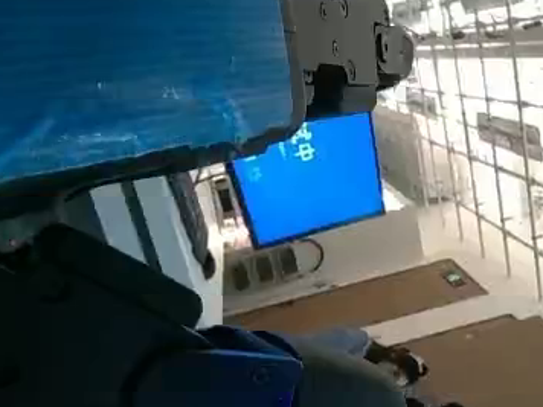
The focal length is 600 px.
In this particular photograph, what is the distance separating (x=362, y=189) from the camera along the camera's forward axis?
1.315m

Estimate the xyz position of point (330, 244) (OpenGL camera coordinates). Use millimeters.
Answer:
(363, -256, -3657)

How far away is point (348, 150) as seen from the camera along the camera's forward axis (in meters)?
1.269

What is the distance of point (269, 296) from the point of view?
363.7cm

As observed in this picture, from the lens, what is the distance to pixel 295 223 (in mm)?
1323

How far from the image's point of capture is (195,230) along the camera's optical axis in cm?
120.2

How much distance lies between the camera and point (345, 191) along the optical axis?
1.310 metres

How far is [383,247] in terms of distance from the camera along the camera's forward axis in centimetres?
366.9

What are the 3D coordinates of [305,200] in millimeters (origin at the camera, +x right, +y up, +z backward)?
(76, 5, -1302)

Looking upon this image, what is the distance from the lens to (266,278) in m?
3.672

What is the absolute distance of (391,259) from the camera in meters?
3.689
